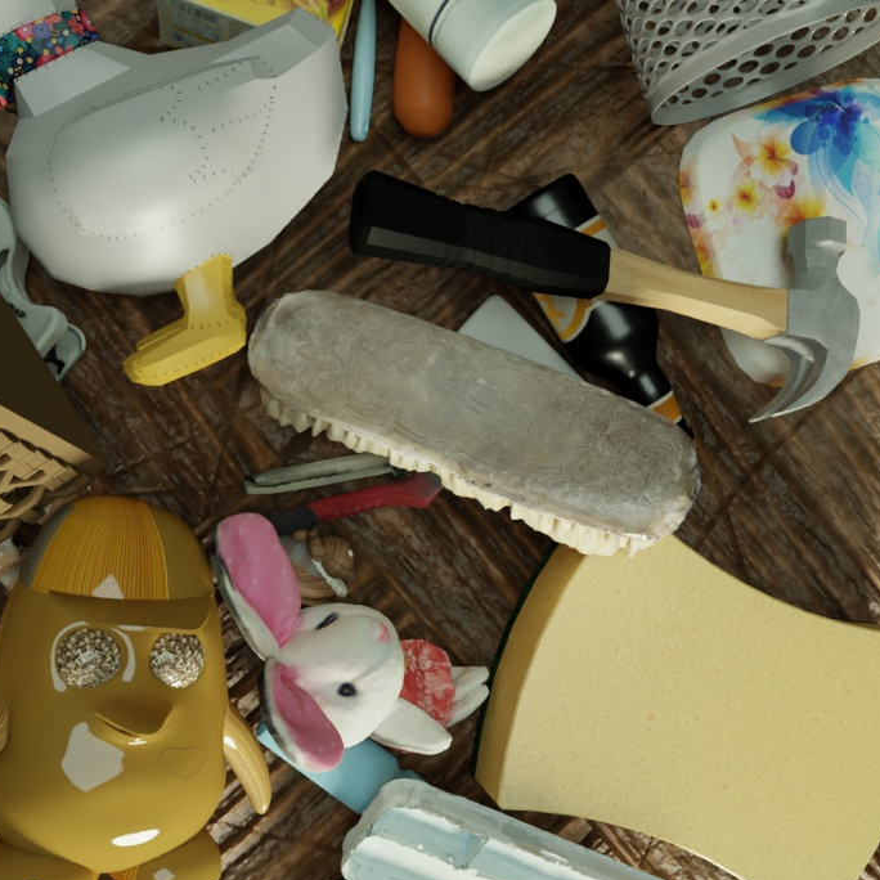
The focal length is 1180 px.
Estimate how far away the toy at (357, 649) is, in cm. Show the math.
Edge pixels: (218, 522), (481, 704)
Physical span parallel to the image plane ≈ 18.0 cm
Span in pixels = √((481 - 218)² + (704 - 522)²) = 320 px
Distance from the camera = focal length × physical span / span in pixels = 1180 × 18.0 / 320 = 66.4 cm
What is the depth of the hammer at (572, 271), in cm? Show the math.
Edge pixels: (353, 252), (858, 304)
Physical span parallel to the image plane ≈ 29.5 cm
Span in pixels = √((858 - 353)² + (304 - 252)²) = 508 px
Distance from the camera = focal length × physical span / span in pixels = 1180 × 29.5 / 508 = 68.5 cm
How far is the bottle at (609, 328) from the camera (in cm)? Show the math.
Edge pixels: (545, 185), (688, 432)
Physical span parallel to the image plane ≈ 17.8 cm
Span in pixels = √((688 - 545)² + (432 - 185)²) = 285 px
Distance from the camera = focal length × physical span / span in pixels = 1180 × 17.8 / 285 = 73.7 cm
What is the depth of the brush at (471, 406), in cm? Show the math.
Edge pixels: (254, 323), (690, 508)
Physical span parallel to the image plane ≈ 27.3 cm
Span in pixels = √((690 - 254)² + (508 - 323)²) = 474 px
Distance from the camera = focal length × physical span / span in pixels = 1180 × 27.3 / 474 = 68.0 cm
